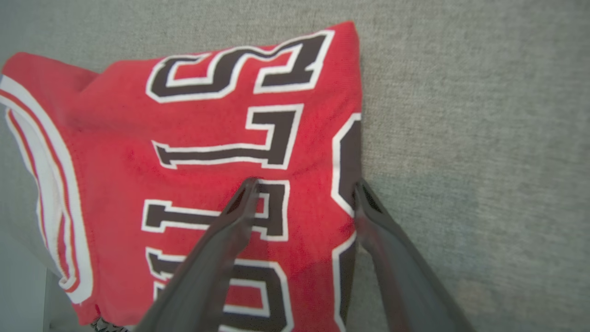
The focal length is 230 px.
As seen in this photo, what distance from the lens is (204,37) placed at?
12.8cm

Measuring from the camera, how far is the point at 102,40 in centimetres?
16.1

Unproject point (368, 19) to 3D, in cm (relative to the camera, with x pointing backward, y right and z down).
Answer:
(-9.5, 3.2, -6.2)

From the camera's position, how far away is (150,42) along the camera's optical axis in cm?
14.3

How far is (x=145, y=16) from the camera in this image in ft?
0.475

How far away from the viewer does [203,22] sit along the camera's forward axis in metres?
0.128

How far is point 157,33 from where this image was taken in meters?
0.141

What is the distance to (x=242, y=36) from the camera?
4.71 inches

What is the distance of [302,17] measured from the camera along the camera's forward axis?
0.106m

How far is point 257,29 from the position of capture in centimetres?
11.6
